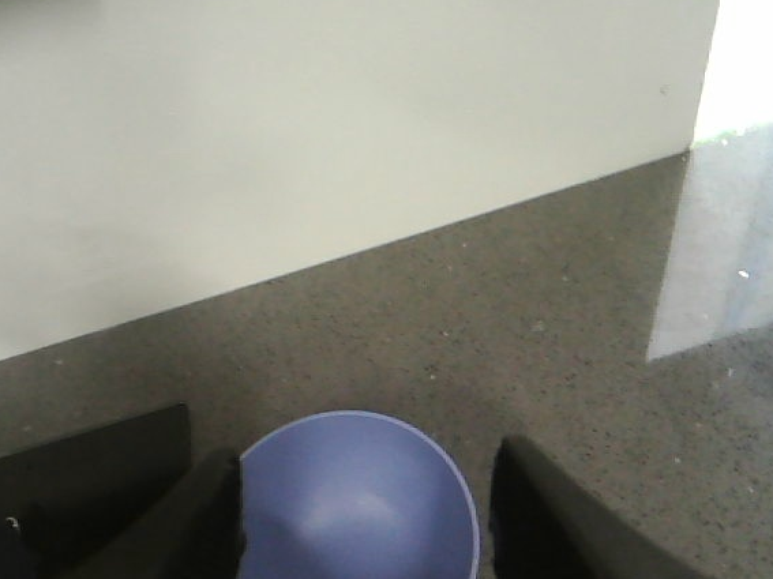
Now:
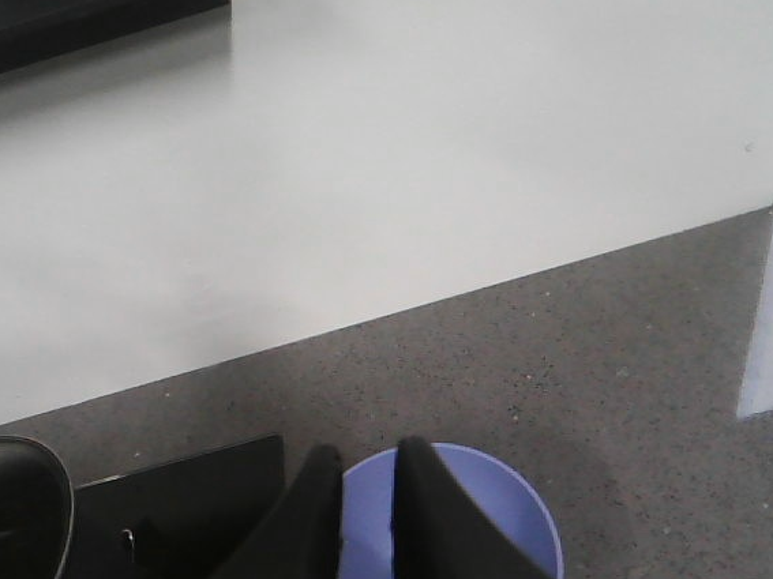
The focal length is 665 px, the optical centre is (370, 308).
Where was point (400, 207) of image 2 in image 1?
[308, 155]
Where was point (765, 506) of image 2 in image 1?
[675, 459]
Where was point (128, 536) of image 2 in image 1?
[13, 524]
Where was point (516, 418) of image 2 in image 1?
[432, 378]
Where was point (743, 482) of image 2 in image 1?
[654, 436]
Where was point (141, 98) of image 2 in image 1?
out of view
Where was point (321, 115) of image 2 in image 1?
[214, 49]
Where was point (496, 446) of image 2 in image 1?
[413, 407]
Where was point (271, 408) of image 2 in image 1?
[175, 374]
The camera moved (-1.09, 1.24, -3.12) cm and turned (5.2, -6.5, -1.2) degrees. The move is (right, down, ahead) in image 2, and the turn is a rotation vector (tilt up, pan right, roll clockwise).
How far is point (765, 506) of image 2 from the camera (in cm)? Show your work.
In image 1: (675, 459)
Lens distortion: small
Without the rotation = (675, 459) rotated by (-5.2, 6.5, 1.2) degrees = (777, 544)
Shift in y = 544 - 506 = 38 px
Pixels from centre = 544 - 308 = 236 px
Depth = (focal length × move down - pixels from centre × move ahead) / shift = (665 × 1.24 - 236 × (-3.12)) / 38 = (824.6 - (-736.32)) / 38 = 1560.92 / 38 = 41.1 cm
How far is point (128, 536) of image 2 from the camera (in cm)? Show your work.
In image 1: (13, 524)
Lens distortion: small
Without the rotation = (13, 524) rotated by (-5.2, 6.5, 1.2) degrees = (90, 573)
Shift in x = 90 - 128 = -38 px
Pixels from centre = 90 - 370 = -280 px
Depth = (focal length × move right - pixels from centre × move ahead) / shift = (665 × (-1.09) - (-280) × (-3.12)) / (-38) = (-724.85 - 873.6) / (-38) = -1598.45 / (-38) = 42.1 cm
